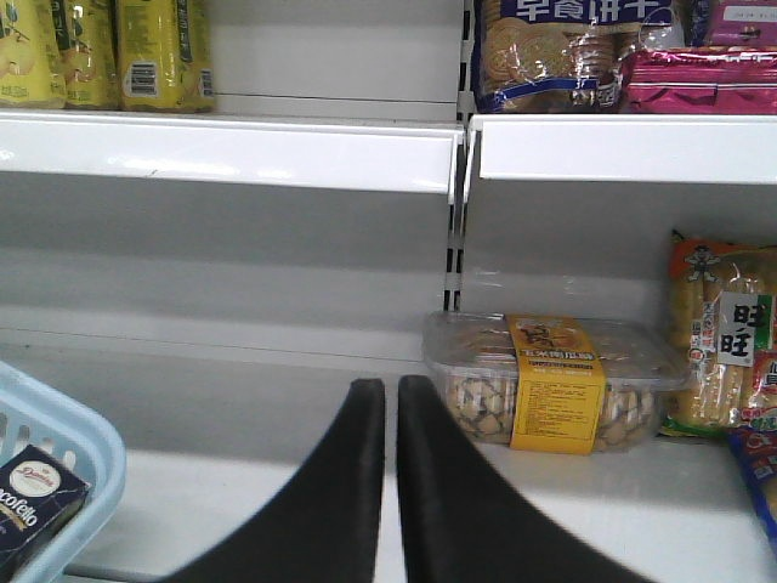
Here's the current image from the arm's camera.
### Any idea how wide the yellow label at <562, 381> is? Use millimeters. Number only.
72

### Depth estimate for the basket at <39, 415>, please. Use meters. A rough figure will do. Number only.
0.36

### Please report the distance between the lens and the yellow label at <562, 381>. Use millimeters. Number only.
523

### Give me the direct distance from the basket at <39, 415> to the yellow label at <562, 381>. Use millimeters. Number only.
394

